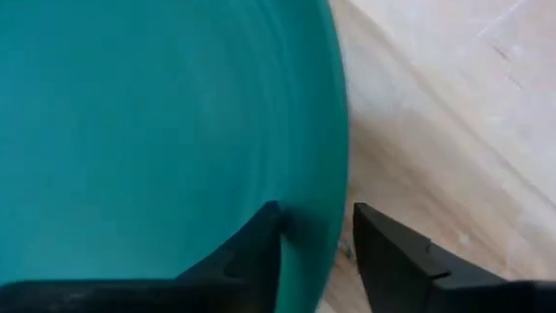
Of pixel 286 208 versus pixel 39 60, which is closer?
pixel 286 208

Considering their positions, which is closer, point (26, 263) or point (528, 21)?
point (528, 21)

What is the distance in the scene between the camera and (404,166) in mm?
111

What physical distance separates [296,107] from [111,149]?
0.08 meters

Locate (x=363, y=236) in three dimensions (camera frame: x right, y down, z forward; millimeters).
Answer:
(25, 24, 91)

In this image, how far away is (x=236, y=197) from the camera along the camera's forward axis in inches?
4.49

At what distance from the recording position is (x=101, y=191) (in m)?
0.13

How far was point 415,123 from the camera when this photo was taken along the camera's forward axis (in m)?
0.11

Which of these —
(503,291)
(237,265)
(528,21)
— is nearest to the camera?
(503,291)

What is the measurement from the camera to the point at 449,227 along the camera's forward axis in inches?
4.24

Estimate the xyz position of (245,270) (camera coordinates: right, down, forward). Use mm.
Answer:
(-6, 22, 61)

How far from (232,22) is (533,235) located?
0.13m

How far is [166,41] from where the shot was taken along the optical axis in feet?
0.40

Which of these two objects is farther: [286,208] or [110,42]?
[110,42]

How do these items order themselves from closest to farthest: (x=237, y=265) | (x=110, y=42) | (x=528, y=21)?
(x=237, y=265) → (x=528, y=21) → (x=110, y=42)

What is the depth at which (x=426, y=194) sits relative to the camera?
0.11 m

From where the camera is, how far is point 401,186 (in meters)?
0.11

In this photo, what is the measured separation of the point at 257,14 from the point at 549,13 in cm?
9.7

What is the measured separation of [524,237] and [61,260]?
0.595 feet

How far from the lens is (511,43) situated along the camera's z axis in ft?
0.33

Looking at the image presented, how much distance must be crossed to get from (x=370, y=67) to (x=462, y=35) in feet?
0.11

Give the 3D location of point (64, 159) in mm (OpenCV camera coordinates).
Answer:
(-90, 1, 135)

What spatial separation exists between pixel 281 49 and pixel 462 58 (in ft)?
0.20
